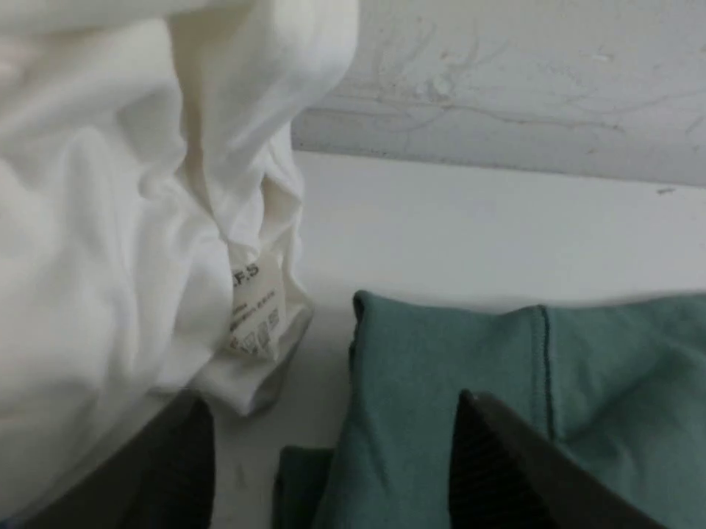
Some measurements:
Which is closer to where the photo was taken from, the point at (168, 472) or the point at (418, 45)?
the point at (168, 472)
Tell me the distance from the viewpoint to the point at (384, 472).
15.6 centimetres
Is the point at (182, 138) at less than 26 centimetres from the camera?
yep
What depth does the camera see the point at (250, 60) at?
12.2 centimetres
